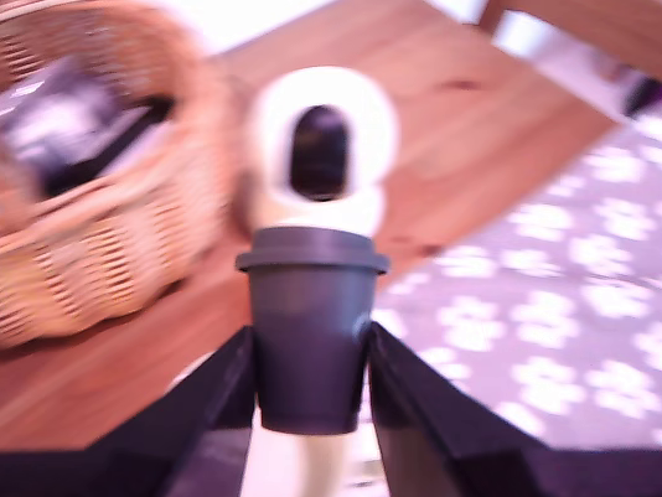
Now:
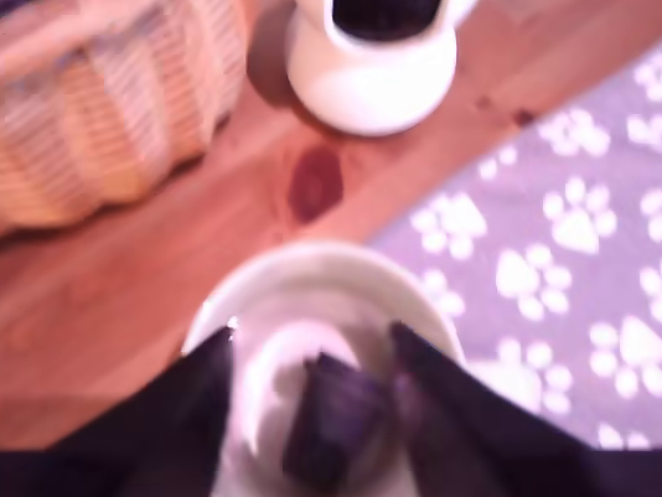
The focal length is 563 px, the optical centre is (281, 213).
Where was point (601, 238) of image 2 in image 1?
[487, 343]
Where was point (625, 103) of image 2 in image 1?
[503, 239]
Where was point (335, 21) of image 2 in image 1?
[281, 186]
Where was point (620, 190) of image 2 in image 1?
[502, 303]
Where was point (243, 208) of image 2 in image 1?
[215, 320]
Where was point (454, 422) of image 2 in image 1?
on the gripper
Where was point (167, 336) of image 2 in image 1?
hidden
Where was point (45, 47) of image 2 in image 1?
[86, 213]
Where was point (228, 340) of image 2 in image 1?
on the gripper
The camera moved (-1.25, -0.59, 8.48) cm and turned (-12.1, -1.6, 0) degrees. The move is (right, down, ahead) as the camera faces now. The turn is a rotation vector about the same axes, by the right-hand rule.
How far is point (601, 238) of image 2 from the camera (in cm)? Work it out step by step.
Match in image 1: (487, 343)
Lens distortion: small
Corrected for the turn = (487, 343) rotated by (12.1, 1.6, 0) degrees = (499, 223)
Disparity in x = 499 − 601 = -102 px
Pixels from centre = 499 − 281 = 218 px
Depth = (focal length × move right − pixels from centre × move ahead) / disparity = (563 × (-1.25) − 218 × 8.48) / (-102) = (-703.75 − 1848.64) / (-102) = -2552.39 / (-102) = 25.0 cm
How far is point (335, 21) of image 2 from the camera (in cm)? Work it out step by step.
Match in image 1: (281, 186)
Lens distortion: small
Corrected for the turn = (281, 186) rotated by (12.1, 1.6, 0) degrees = (297, 64)
Disparity in y = 64 − 21 = 43 px
Pixels from centre = 64 − 213 = -149 px
Depth = (focal length × move down − pixels from centre × move ahead) / disparity = (563 × (-0.59) − (-149) × 8.48) / 43 = (-332.17 − (-1263.52)) / 43 = 931.35 / 43 = 21.7 cm
